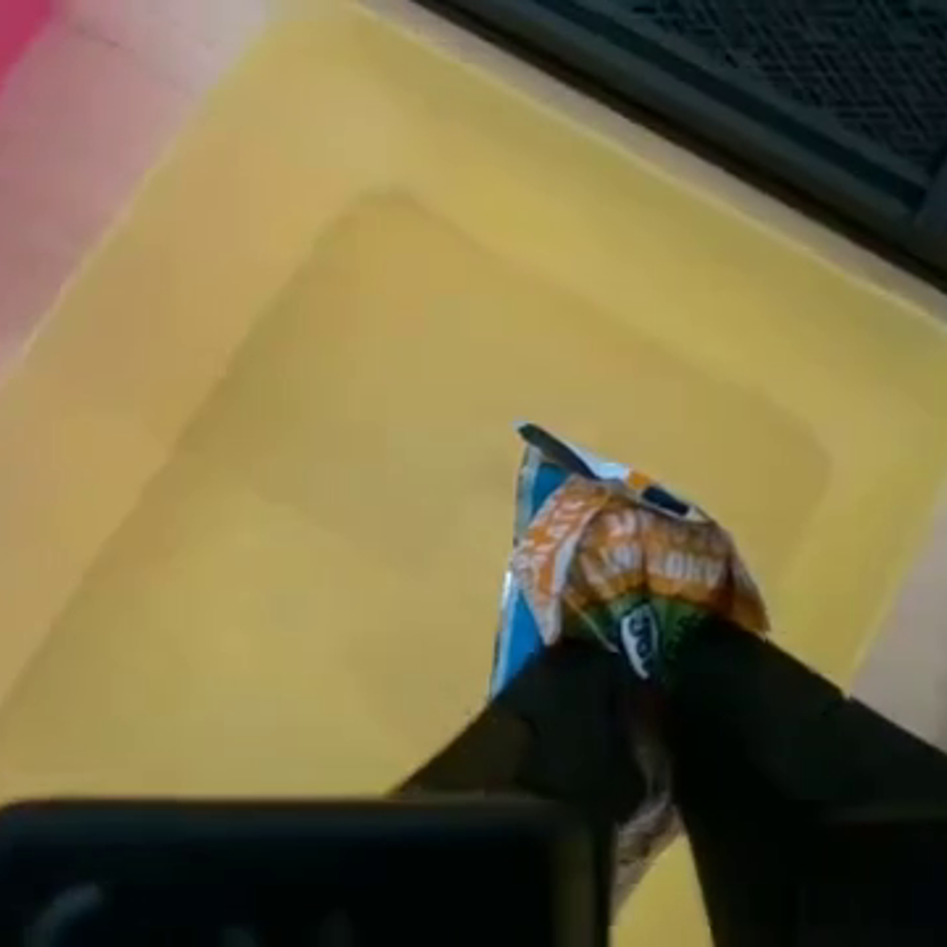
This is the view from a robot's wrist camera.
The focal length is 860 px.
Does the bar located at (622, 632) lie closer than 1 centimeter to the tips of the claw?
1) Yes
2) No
2
